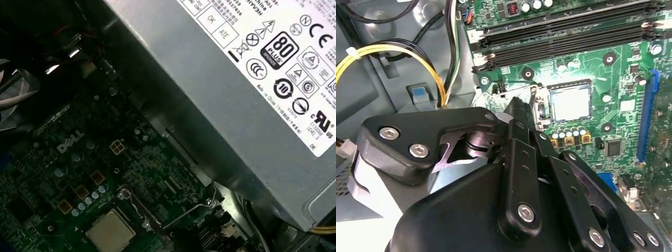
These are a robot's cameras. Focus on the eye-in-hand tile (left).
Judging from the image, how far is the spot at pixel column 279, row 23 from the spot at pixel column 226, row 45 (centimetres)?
2.1 centimetres
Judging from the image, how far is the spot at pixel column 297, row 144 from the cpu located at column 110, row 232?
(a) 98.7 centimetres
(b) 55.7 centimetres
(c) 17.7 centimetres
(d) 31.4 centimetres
(c)
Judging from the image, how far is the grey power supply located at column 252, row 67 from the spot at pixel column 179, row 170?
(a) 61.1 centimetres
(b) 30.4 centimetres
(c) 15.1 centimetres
(c)
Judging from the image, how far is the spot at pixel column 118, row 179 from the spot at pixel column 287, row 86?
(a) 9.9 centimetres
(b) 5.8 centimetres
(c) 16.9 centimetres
(c)
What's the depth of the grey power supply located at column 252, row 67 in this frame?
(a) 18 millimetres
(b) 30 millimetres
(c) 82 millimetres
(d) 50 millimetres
(c)
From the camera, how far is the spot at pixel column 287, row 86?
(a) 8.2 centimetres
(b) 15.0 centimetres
(a)
